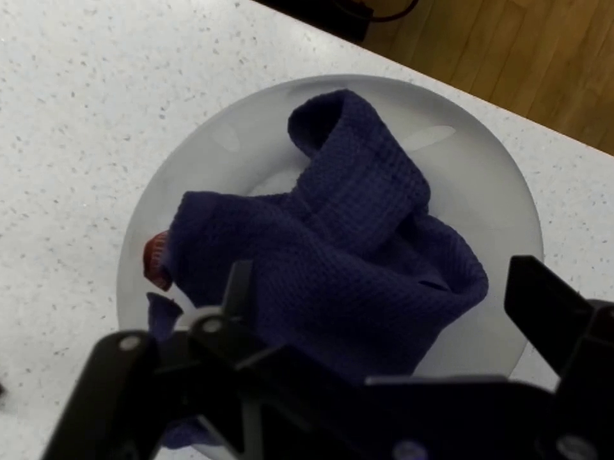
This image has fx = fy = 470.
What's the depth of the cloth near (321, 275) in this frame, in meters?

0.244 metres.

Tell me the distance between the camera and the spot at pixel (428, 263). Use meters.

0.274 metres.

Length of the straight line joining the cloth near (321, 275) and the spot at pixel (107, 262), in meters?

0.133 metres.

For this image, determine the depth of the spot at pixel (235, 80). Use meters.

0.272 metres.

